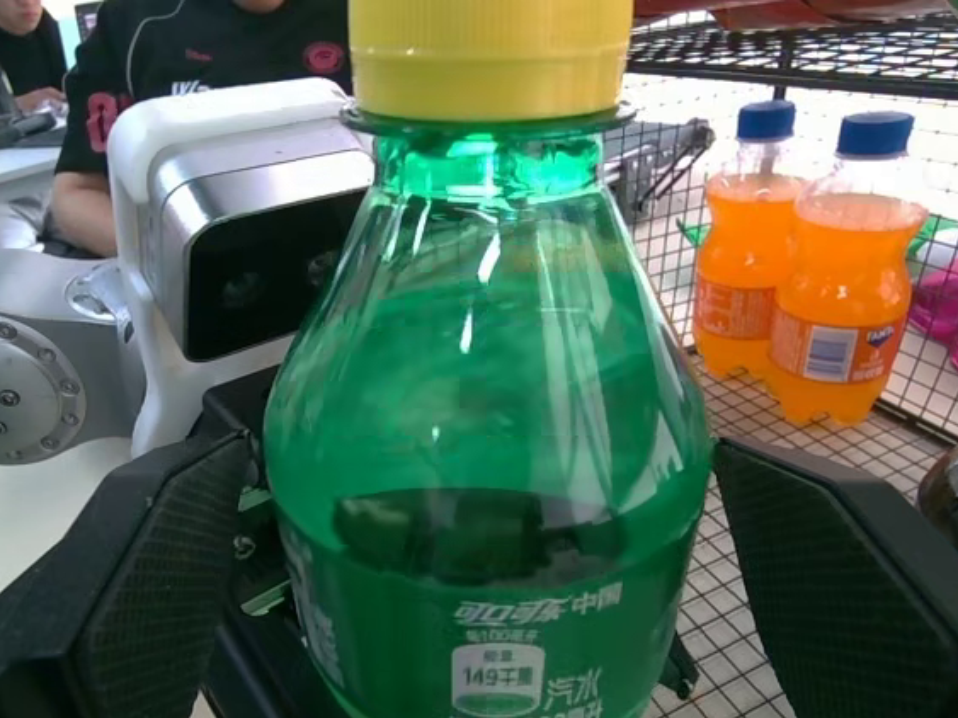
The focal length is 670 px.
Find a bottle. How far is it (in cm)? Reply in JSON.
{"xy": [843, 307], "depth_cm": 33.9}
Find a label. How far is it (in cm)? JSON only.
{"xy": [809, 349], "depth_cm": 35.7}
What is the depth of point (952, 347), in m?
0.408
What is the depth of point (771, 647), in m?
0.083
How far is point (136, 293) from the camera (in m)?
0.130
